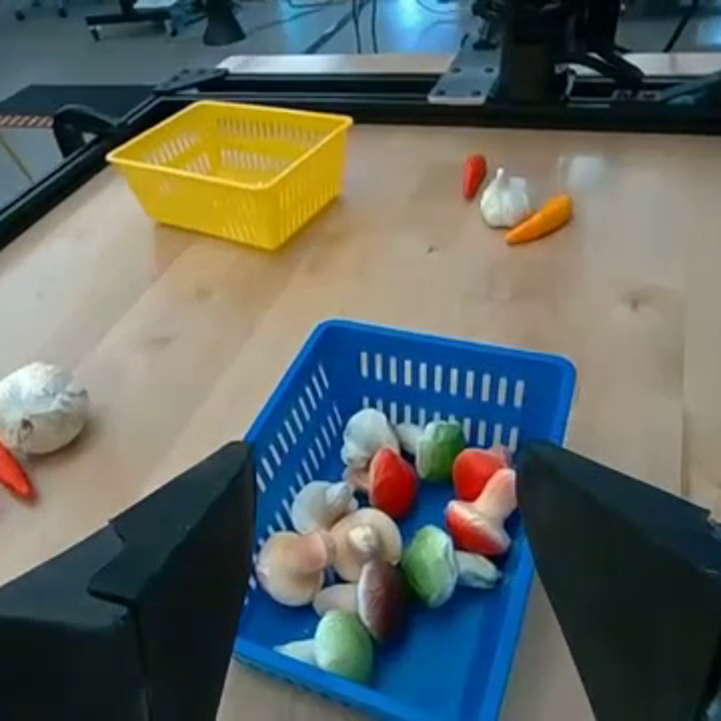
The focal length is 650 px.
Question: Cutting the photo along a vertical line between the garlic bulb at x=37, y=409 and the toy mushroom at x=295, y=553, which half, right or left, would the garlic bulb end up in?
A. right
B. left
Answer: B. left

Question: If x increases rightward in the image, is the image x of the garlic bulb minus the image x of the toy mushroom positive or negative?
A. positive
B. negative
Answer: B. negative

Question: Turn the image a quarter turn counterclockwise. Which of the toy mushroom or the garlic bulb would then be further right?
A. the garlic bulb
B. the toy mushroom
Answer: B. the toy mushroom

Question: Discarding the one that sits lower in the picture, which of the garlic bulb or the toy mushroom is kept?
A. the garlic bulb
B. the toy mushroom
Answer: A. the garlic bulb

